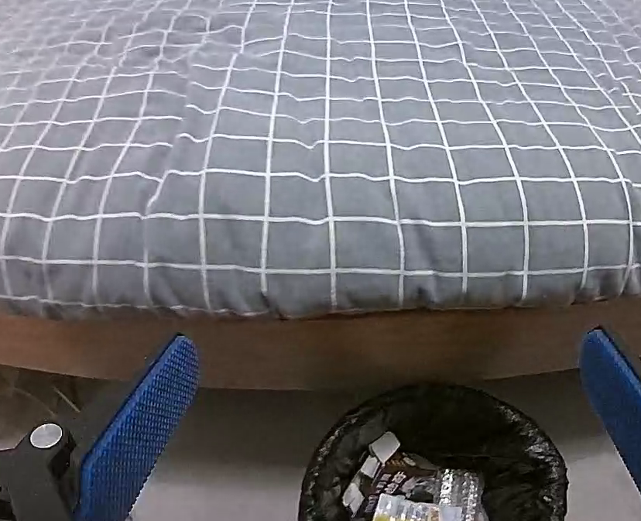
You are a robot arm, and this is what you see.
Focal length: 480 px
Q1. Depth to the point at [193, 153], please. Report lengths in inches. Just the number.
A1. 14.3

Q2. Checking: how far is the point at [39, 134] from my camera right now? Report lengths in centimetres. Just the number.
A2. 39.5

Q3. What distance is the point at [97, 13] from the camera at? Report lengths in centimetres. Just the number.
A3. 57.8

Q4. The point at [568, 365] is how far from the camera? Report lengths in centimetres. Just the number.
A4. 50.9

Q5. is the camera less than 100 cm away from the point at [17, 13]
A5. yes

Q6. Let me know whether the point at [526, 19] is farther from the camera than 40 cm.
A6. yes

